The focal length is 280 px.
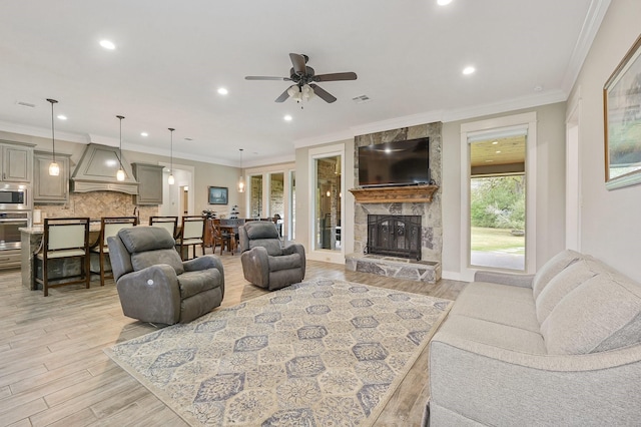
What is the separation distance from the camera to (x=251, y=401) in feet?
5.68

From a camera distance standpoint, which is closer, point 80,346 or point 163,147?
point 80,346

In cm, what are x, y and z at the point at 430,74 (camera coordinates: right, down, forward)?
(135, -171, 350)

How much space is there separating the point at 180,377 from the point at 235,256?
5183 mm

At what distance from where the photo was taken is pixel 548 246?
4.05 metres

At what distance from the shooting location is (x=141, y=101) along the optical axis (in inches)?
172

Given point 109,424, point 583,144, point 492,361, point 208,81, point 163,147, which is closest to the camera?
point 492,361

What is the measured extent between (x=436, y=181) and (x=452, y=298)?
2048 mm

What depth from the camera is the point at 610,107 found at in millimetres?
2043

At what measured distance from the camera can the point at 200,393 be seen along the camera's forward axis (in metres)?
1.80

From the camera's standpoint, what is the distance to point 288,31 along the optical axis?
264cm

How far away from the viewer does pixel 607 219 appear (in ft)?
7.09

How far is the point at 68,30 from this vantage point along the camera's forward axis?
2.63 m

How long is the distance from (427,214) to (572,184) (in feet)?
6.47

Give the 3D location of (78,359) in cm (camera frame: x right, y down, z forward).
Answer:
(-190, 114, 222)

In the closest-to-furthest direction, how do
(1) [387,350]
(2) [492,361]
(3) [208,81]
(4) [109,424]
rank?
(2) [492,361], (4) [109,424], (1) [387,350], (3) [208,81]

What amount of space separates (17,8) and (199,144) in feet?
16.3

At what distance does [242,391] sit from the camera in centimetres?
183

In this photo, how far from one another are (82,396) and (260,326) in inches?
54.4

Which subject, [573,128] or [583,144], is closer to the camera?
[583,144]

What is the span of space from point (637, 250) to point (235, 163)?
9.44m

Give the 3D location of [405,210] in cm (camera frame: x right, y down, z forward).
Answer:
(158, -5, 530)

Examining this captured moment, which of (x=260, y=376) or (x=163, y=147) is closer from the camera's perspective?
(x=260, y=376)
